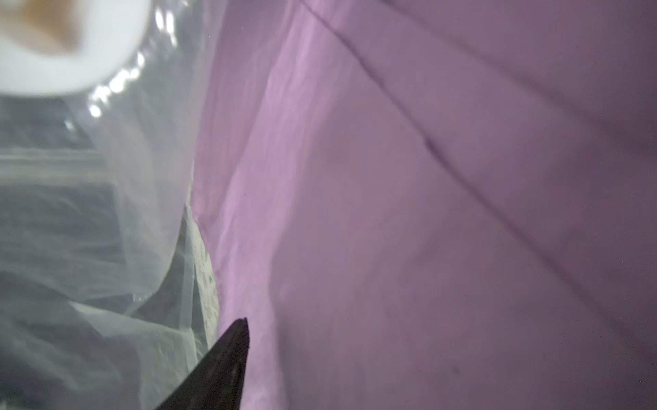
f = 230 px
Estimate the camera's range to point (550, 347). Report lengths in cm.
Approximately 5.6 centimetres.
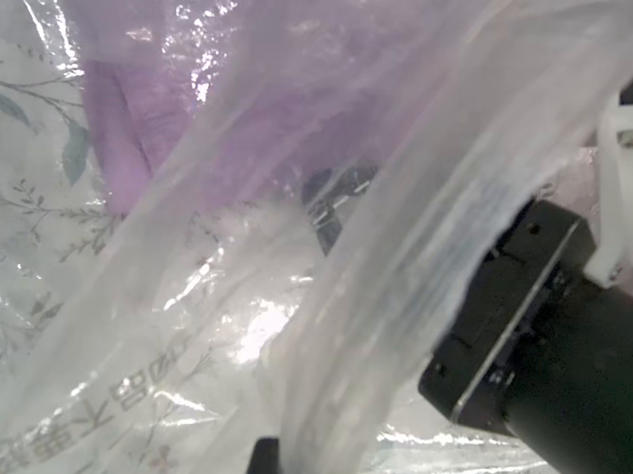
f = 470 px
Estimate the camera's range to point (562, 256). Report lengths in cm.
Approximately 13.6 centimetres.
